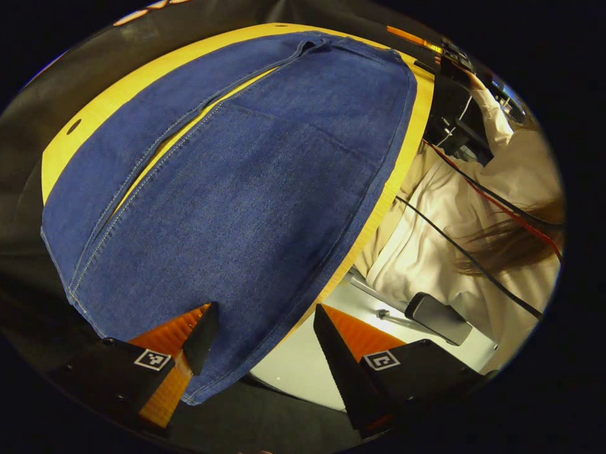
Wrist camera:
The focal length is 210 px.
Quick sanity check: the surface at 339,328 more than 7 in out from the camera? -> No
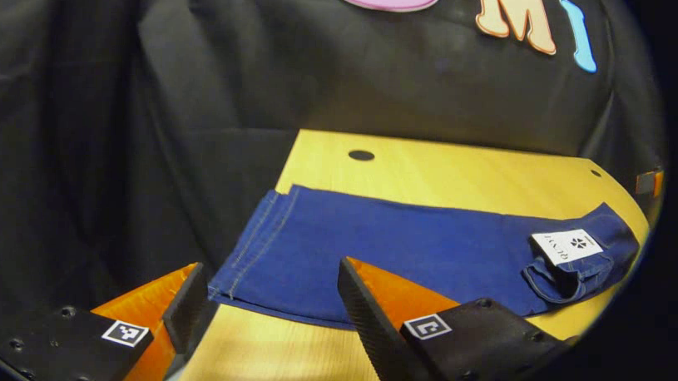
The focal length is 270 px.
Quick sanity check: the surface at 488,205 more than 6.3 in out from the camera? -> Yes
